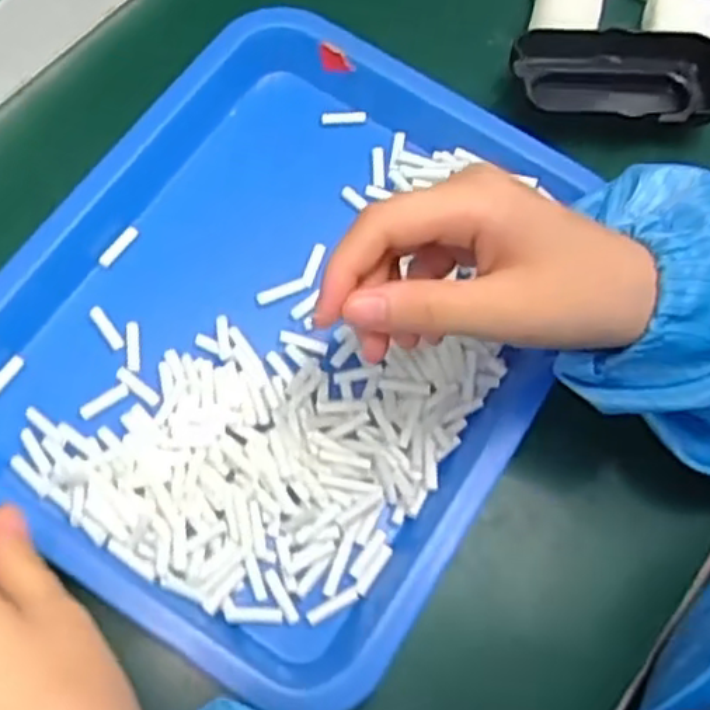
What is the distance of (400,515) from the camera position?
0.384 m

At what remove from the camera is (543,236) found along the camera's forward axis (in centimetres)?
30.8

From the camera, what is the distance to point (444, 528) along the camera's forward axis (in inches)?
14.76

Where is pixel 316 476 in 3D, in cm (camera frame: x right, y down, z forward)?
(-1.7, 5.1, 37.7)

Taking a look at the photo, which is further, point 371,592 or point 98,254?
point 98,254

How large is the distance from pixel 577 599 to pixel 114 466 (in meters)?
0.214

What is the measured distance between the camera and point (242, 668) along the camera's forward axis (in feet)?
1.105

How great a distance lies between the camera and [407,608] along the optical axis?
0.358 m

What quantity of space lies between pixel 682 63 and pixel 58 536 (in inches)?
15.80

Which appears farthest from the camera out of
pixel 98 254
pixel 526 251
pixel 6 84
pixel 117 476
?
pixel 6 84

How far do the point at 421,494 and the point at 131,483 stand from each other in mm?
123

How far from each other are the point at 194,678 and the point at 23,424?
0.132 metres

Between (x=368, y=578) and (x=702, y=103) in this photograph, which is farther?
(x=702, y=103)

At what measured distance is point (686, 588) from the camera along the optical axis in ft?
1.324

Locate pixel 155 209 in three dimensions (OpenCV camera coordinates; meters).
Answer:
(-0.099, -0.072, 0.428)

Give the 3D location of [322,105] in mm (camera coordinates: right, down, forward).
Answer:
(-18, -130, 457)

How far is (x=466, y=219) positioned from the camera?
0.303 metres

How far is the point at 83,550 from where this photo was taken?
1.132 ft

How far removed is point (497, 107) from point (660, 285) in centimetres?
19.9

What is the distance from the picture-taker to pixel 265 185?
17.87 inches

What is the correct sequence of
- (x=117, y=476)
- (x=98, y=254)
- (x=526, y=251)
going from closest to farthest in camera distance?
(x=526, y=251) < (x=117, y=476) < (x=98, y=254)

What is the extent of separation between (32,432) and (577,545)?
0.250m

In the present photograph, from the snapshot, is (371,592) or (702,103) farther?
(702,103)
